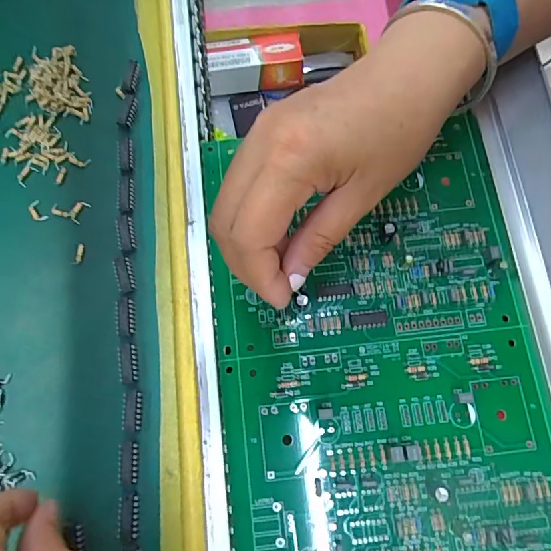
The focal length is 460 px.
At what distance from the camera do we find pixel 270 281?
0.623ft

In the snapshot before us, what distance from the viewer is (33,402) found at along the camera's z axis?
0.749ft

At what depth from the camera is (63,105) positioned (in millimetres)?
270

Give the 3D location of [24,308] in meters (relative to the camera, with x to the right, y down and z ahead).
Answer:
(-0.133, 0.017, 0.241)

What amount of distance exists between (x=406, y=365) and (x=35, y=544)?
0.181 metres

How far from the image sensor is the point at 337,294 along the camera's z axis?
0.249 metres

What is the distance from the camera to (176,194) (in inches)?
10.11

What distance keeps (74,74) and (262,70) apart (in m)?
0.143

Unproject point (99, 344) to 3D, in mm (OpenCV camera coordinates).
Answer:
(-89, 35, 231)

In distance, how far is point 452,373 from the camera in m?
0.238

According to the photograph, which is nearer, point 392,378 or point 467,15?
point 467,15

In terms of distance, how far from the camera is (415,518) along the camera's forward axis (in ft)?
0.722

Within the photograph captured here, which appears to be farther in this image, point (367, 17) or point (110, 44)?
point (367, 17)

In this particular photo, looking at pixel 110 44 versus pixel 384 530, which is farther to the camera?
pixel 110 44

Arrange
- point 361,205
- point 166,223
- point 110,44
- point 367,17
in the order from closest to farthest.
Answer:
point 361,205, point 166,223, point 110,44, point 367,17

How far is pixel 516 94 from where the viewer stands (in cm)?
26.9

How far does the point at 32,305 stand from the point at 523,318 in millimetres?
262

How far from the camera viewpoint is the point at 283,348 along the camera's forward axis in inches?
9.60

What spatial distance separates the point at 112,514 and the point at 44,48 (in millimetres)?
267

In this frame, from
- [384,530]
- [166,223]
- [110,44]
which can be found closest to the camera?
[384,530]

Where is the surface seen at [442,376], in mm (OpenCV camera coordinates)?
(87, 53, 238)

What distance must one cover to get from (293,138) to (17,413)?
189mm

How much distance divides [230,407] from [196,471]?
34mm
